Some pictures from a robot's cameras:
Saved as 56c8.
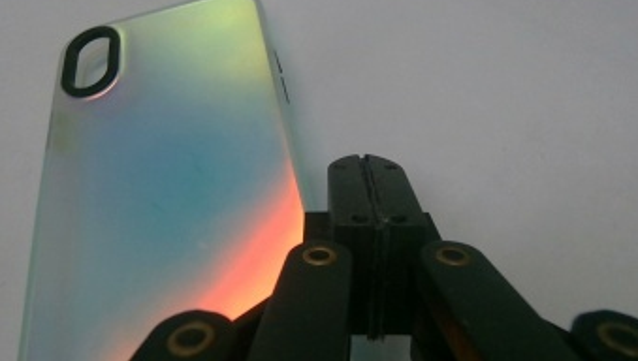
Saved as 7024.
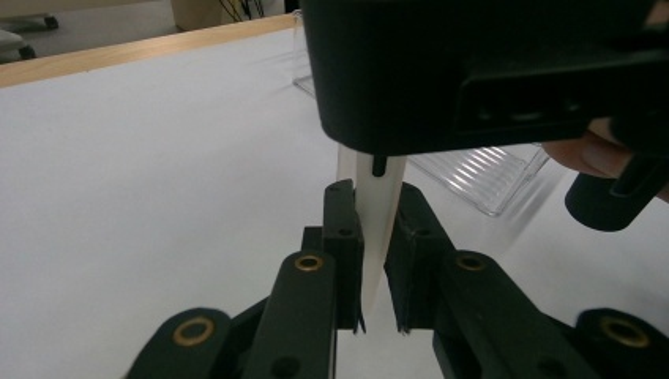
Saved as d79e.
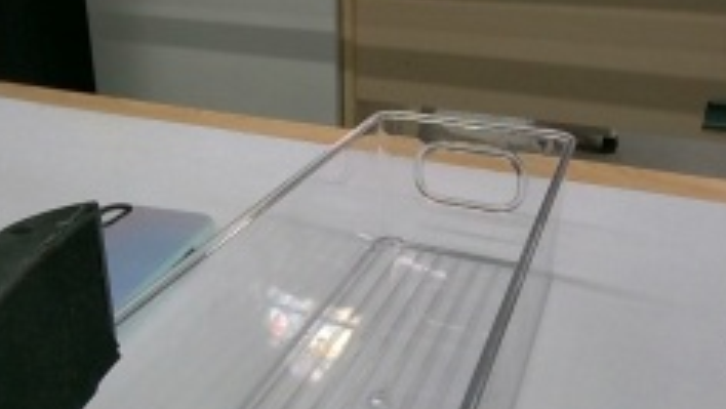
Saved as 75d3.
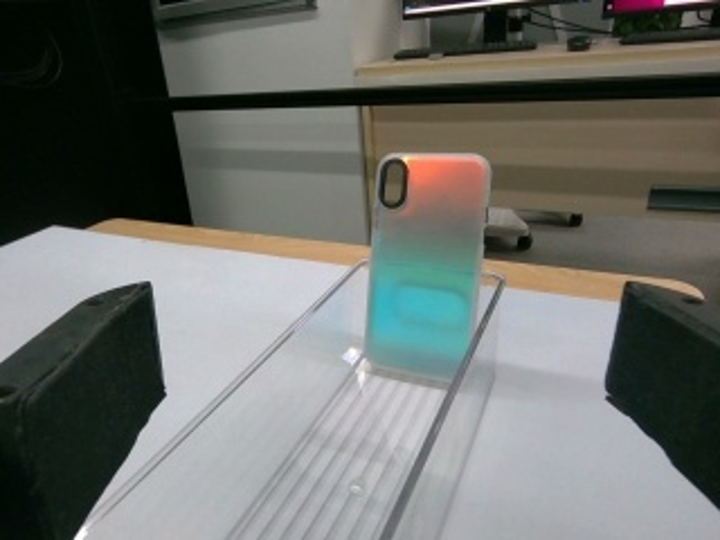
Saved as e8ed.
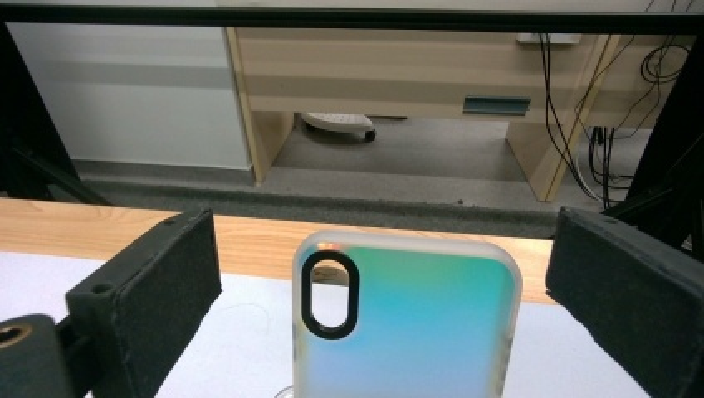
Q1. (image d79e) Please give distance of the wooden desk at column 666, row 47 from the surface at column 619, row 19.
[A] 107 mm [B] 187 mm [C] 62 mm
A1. [A] 107 mm

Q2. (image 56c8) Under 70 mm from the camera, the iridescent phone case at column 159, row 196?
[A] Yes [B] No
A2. [B] No

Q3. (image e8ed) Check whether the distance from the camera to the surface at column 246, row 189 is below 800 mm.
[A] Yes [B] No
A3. [B] No

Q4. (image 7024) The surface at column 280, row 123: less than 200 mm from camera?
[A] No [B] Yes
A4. [A] No

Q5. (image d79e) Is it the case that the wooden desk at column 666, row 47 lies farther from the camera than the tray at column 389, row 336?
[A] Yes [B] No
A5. [A] Yes

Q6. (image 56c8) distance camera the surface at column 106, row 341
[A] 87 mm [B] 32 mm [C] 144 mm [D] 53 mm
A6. [A] 87 mm

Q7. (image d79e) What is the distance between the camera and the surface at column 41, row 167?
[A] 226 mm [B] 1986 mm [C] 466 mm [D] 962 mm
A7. [C] 466 mm

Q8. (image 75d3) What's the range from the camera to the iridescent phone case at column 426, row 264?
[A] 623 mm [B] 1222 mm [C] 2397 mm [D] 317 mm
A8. [D] 317 mm

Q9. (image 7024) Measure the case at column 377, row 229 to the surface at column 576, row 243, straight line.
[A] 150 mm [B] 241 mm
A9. [B] 241 mm

